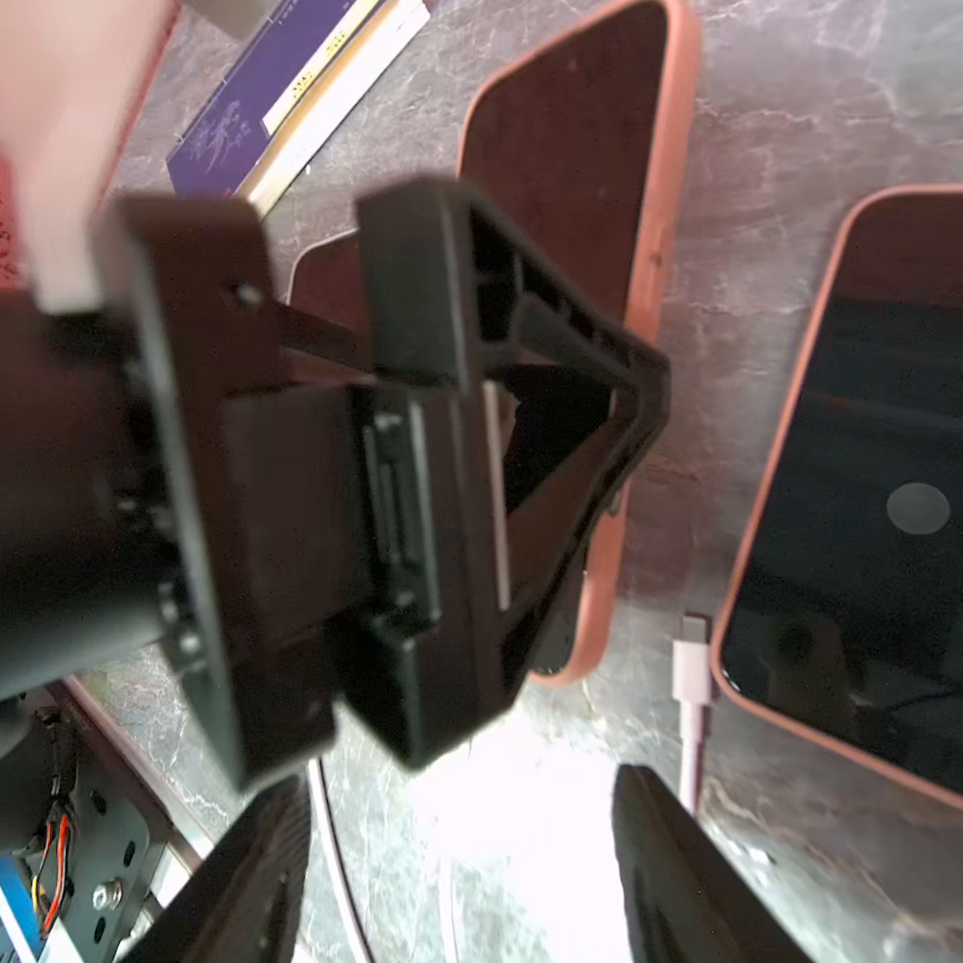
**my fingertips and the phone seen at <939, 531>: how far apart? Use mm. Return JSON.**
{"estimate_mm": 142}

